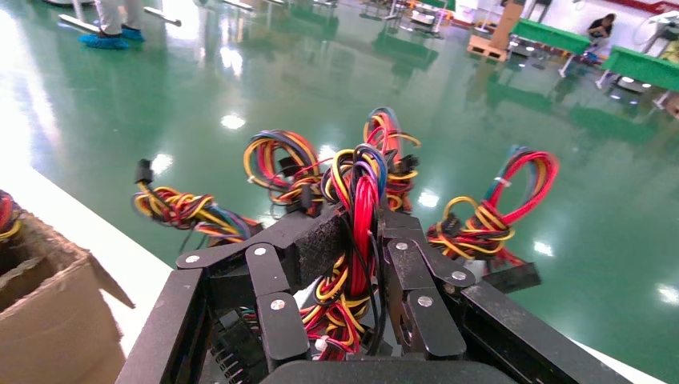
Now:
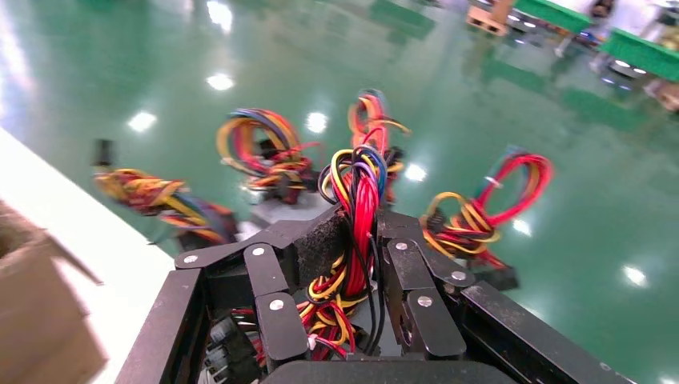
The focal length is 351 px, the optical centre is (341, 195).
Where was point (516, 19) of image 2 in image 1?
[516, 44]
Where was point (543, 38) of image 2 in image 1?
[545, 61]
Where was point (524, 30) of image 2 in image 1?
[526, 54]
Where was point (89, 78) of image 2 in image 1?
[112, 123]
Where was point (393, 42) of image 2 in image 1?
[398, 74]
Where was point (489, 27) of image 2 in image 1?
[491, 54]
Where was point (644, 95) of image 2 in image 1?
[655, 108]
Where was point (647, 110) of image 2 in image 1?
[659, 123]
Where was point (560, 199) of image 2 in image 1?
[579, 216]
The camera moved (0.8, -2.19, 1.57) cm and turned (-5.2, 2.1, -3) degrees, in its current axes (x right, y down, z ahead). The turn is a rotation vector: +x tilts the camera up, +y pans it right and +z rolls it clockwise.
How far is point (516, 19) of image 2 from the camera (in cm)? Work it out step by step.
Match in image 1: (516, 44)
Lens distortion: small
Without the rotation = (516, 44) rotated by (5.2, -2.1, 3) degrees = (516, 17)
Shift in y = 17 - 19 = -2 px, too small to triangulate
Depth ~ 434.8 cm
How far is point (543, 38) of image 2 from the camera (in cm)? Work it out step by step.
Match in image 1: (545, 61)
Lens distortion: small
Without the rotation = (545, 61) rotated by (5.2, -2.1, 3) degrees = (543, 37)
Shift in y = 37 - 38 = -1 px, too small to triangulate
Depth ~ 454.7 cm
